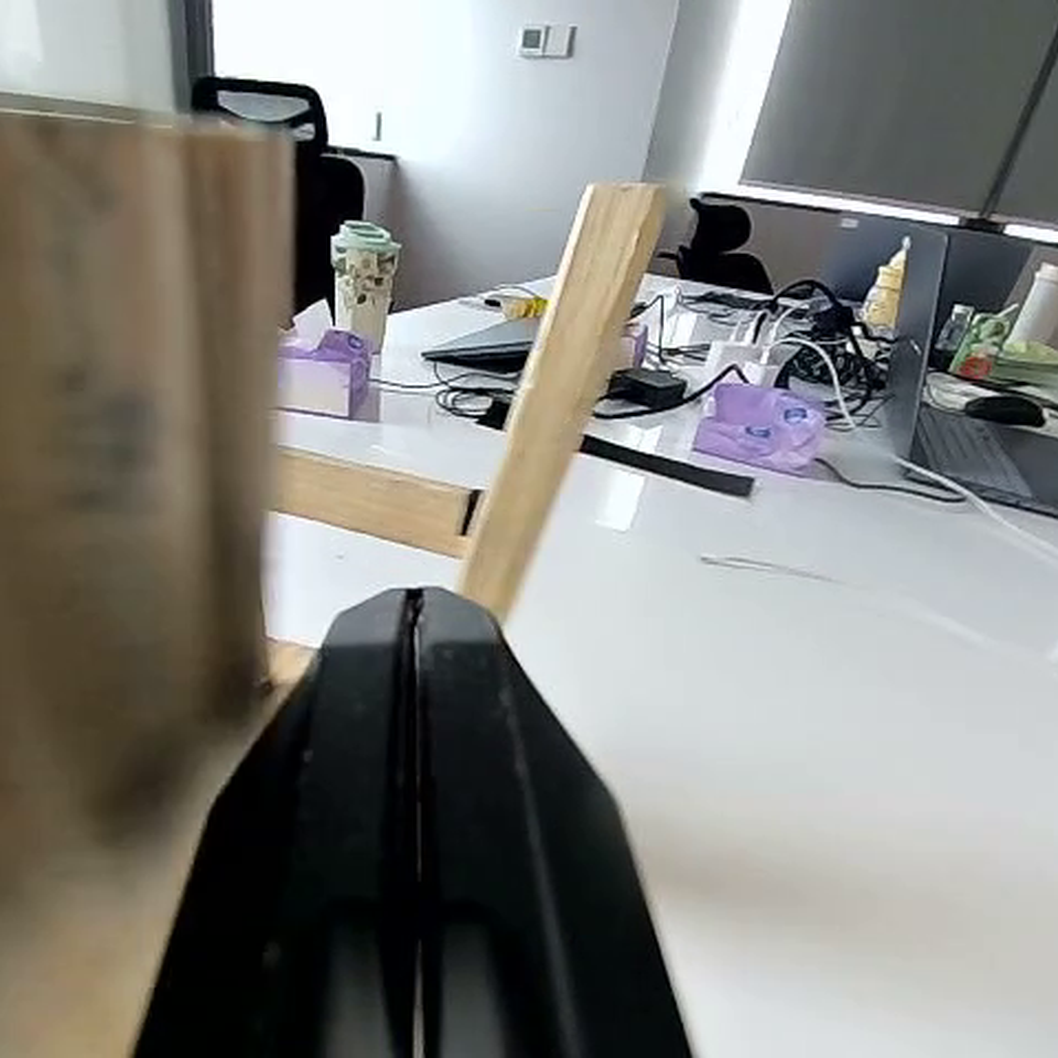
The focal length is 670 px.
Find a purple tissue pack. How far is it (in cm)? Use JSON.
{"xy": [765, 428], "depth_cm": 71.4}
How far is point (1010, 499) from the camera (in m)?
0.705
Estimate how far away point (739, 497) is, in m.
0.646
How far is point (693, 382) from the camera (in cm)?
90.2
